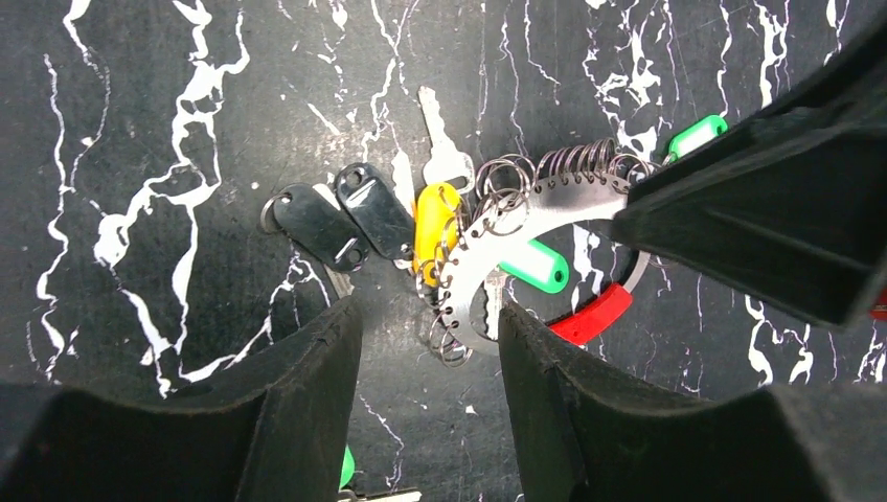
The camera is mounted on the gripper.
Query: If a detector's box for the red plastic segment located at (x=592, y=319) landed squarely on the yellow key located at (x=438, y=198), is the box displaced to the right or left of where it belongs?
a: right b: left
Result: b
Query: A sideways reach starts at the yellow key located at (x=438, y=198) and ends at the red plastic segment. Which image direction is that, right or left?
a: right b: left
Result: a
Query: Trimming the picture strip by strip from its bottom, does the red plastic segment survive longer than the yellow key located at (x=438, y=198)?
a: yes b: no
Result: b
